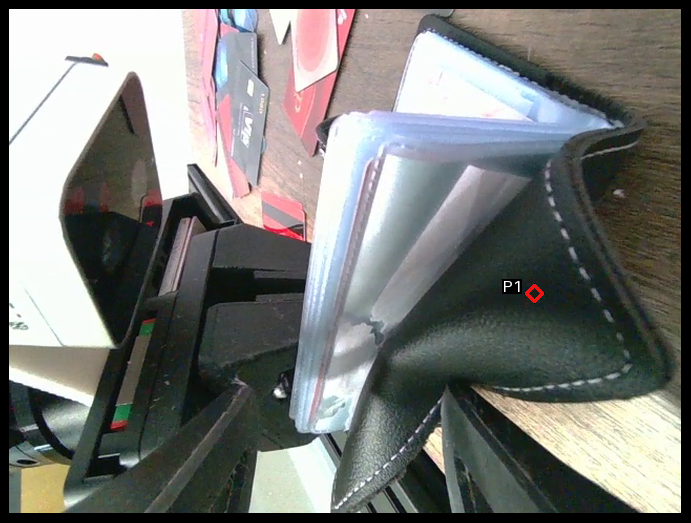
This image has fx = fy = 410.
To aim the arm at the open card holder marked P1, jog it 3 cm right and 4 cm up.
